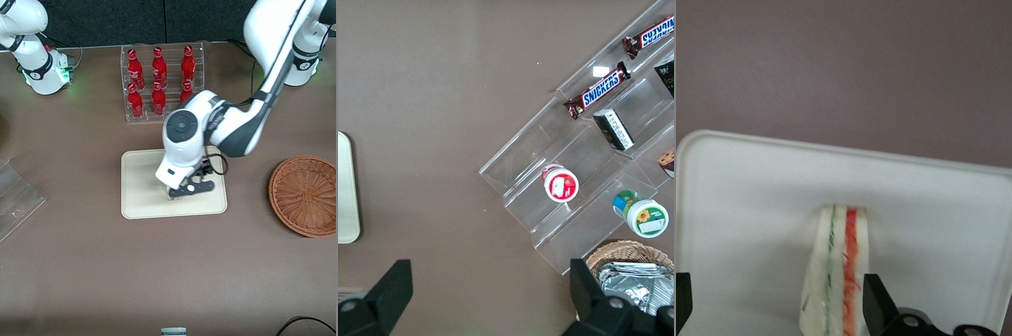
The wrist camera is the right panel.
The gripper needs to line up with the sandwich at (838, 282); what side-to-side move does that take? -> Approximately 4.7 centimeters right.
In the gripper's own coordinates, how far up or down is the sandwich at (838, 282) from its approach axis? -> About 5.5 centimeters down.
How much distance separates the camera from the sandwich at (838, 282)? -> 26.9 centimeters.
